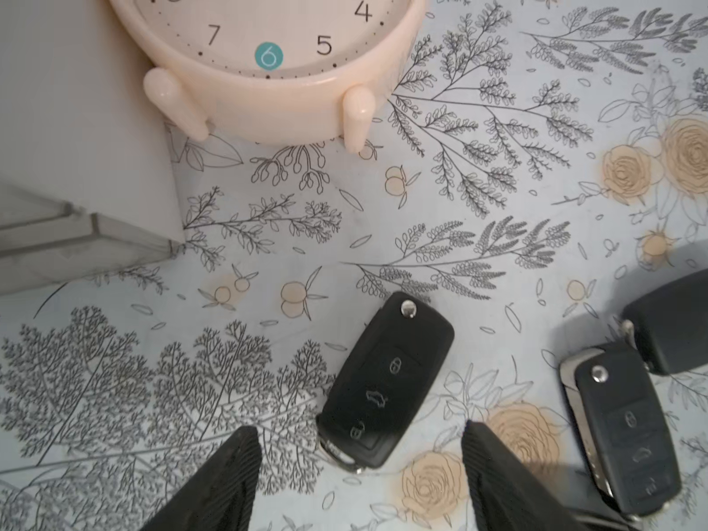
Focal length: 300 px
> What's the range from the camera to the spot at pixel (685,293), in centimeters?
13.2
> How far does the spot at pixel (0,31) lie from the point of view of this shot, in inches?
2.5
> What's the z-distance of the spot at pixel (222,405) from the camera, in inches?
5.0
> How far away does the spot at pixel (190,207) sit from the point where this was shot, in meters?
0.133
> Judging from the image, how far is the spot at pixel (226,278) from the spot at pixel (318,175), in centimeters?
6.0
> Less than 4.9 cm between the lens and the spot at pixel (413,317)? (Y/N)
N
